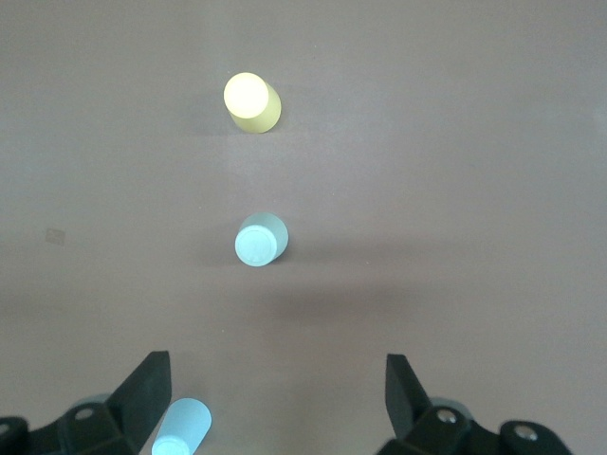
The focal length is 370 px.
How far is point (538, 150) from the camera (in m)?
0.542
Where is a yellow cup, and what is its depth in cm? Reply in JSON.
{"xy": [253, 104], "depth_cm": 46.4}
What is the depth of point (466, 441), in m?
0.097
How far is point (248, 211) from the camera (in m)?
0.565
